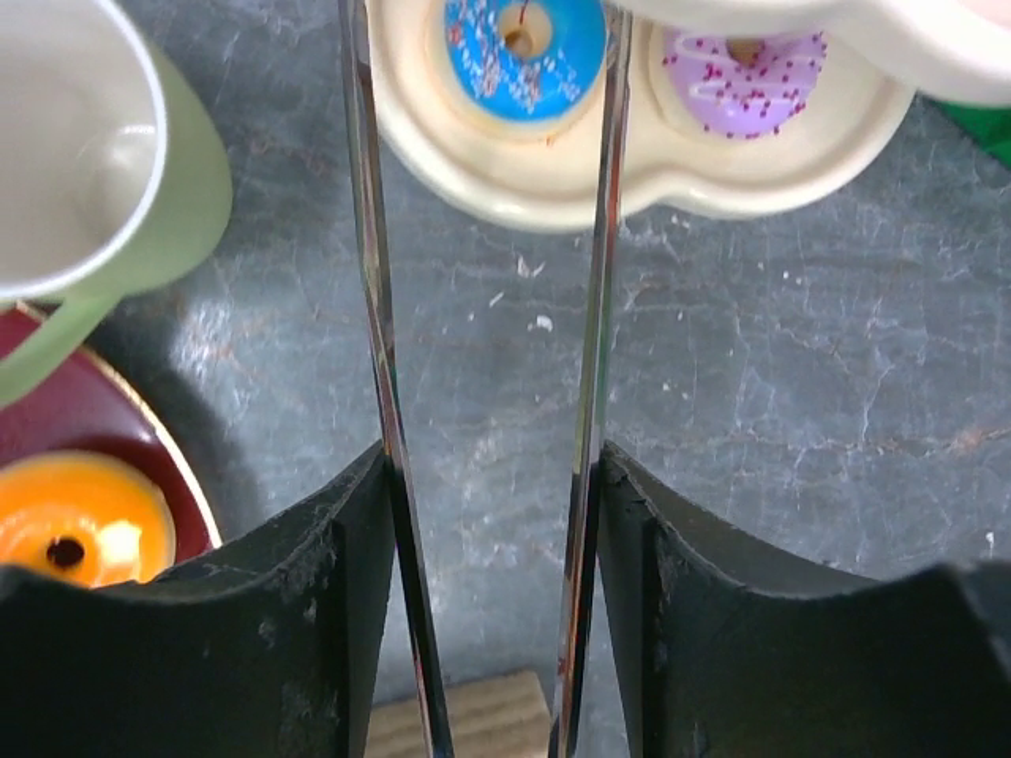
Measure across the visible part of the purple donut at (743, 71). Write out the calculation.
Physical size ≈ 5.5 cm
Edge pixels: (673, 86), (812, 87)
Size in pixels = sqrt((812 - 673)^2 + (87 - 86)^2) = 139 px
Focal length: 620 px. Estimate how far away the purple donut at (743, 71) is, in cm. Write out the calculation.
Distance = focal length * physical size / size in pixels = 620 * 5.5 / 139 = 24.5 cm
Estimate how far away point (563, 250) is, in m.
0.268
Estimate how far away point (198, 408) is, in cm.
24.9
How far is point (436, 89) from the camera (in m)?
0.242
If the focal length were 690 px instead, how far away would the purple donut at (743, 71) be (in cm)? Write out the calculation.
Distance = focal length * physical size / size in pixels = 690 * 5.5 / 139 = 27.3 cm
